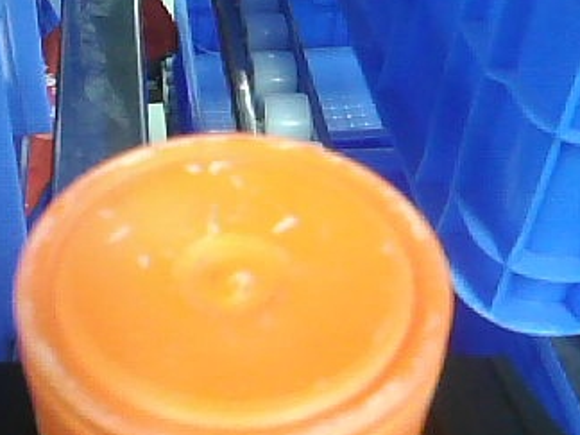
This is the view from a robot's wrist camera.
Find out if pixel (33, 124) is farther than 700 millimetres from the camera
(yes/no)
No.
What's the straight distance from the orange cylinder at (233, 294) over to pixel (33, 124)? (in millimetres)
253 millimetres.
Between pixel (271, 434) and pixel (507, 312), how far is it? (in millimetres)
249 millimetres.
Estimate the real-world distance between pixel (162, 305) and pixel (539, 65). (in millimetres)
210 millimetres.
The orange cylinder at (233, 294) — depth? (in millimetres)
85 millimetres.
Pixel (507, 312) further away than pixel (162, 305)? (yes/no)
Yes.
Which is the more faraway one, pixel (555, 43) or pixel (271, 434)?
Pixel (555, 43).
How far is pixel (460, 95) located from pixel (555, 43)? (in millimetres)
61 millimetres.
